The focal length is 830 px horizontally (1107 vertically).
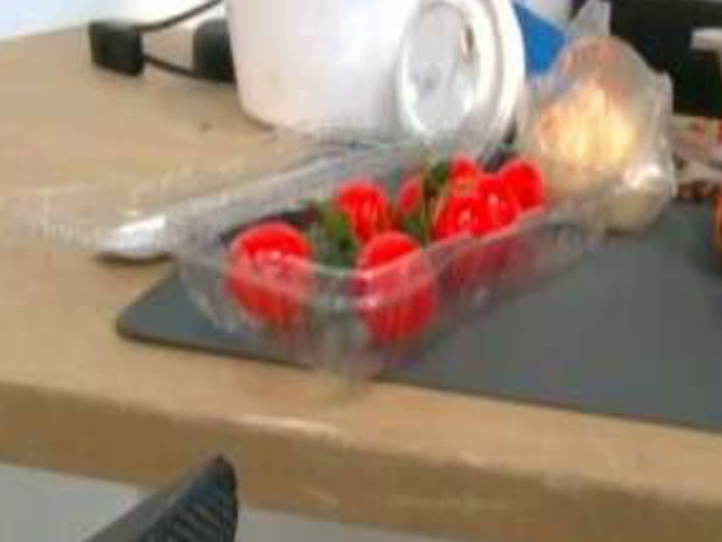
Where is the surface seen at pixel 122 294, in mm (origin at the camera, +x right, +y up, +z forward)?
(-85, -8, 321)

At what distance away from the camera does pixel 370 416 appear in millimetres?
247

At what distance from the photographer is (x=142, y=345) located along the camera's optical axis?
286mm

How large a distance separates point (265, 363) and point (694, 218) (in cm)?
26.3

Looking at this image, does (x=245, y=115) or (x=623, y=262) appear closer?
(x=623, y=262)

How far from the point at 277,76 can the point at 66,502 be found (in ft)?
2.330

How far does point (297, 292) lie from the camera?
254 mm

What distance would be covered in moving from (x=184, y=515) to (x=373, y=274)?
14.1 centimetres

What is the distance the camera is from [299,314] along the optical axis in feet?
0.852

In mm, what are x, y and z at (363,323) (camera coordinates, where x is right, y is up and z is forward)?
(2, -12, 250)

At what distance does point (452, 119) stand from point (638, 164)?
0.341 ft

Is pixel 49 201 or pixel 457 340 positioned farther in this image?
pixel 49 201

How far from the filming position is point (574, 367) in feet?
0.905

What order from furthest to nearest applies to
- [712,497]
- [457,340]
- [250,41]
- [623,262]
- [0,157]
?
[250,41] > [0,157] > [623,262] > [457,340] > [712,497]

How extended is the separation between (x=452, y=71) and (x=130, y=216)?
17.5 centimetres

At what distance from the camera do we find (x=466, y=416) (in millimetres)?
247

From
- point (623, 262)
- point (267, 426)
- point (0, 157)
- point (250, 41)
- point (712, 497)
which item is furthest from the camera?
point (250, 41)

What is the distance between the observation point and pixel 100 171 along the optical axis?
0.457 m

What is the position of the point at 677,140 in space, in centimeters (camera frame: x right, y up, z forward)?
(16.2, 5.0, 41.0)

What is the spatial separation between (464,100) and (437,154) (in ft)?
0.085

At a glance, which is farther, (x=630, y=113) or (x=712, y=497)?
(x=630, y=113)

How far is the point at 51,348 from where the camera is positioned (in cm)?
28.1

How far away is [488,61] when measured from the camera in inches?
16.89
